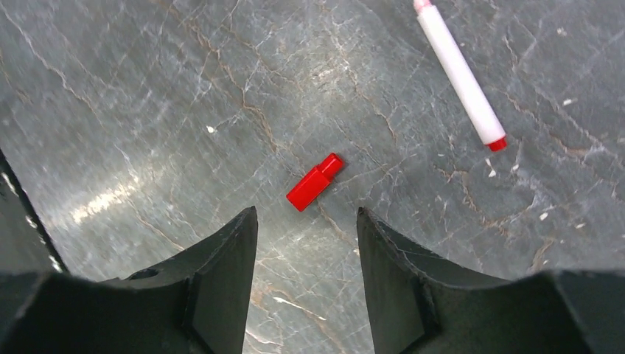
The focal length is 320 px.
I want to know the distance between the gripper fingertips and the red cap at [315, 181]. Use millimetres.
about 21 mm
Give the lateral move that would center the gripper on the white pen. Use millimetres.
80 mm to the right
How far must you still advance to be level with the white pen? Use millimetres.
about 28 mm
